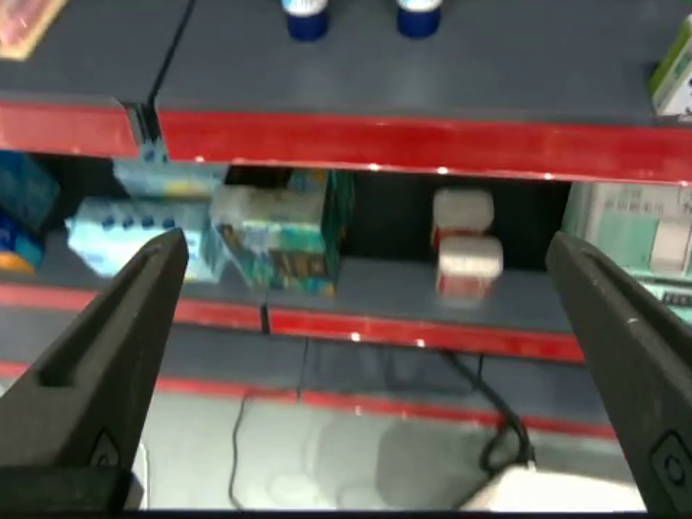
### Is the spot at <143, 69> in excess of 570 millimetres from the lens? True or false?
false

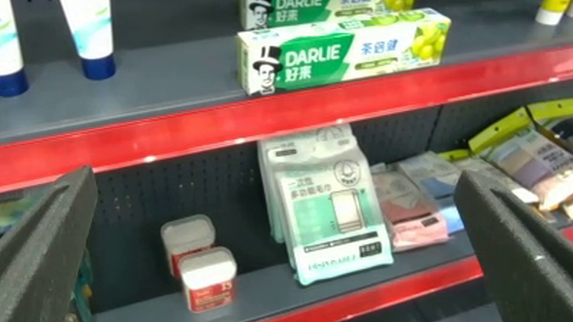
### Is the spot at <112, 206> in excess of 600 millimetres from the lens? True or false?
true

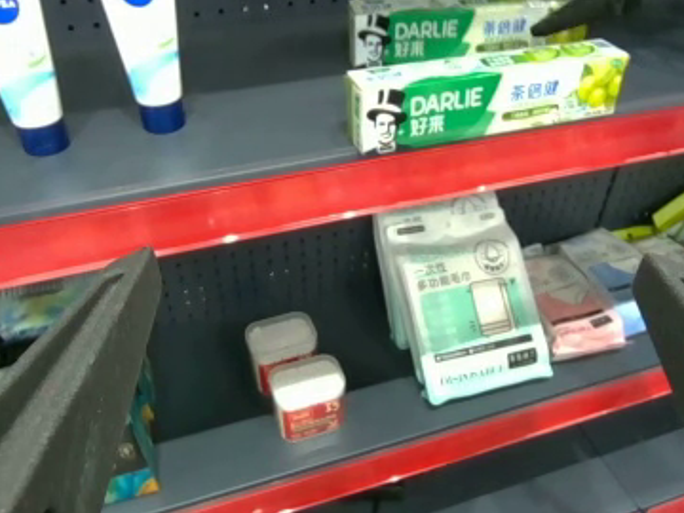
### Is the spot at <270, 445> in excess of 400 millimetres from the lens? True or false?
true

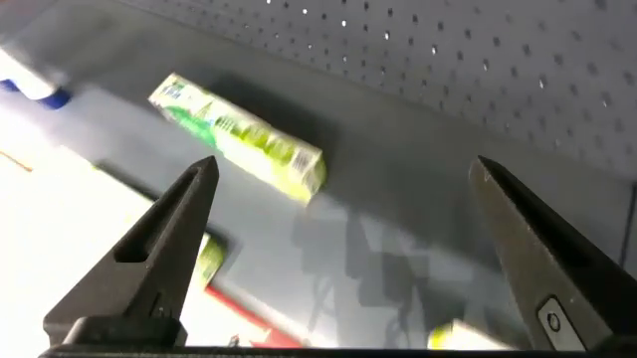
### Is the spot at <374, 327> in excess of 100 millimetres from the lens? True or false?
true

